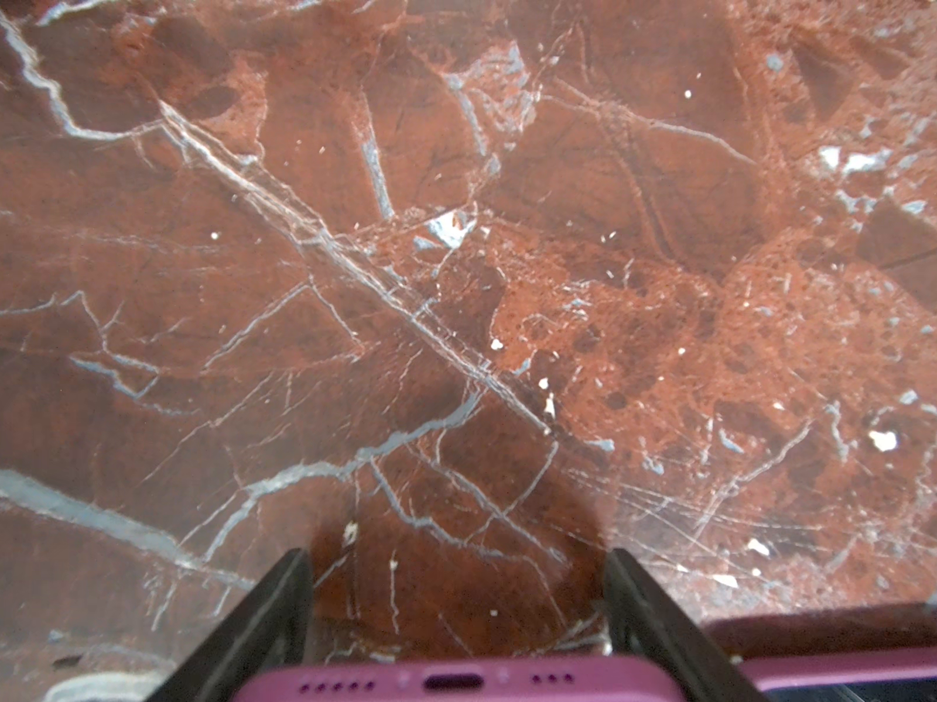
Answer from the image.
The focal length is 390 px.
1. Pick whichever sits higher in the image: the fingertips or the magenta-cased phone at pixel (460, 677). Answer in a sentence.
The fingertips are higher in the image.
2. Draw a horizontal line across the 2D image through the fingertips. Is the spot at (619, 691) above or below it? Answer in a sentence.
In the 2D image, the spot at (619, 691) is below the fingertips.
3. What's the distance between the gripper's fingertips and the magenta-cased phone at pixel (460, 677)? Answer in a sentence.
The straight-line distance between the gripper tips and the magenta-cased phone at pixel (460, 677) is 0.039 m.
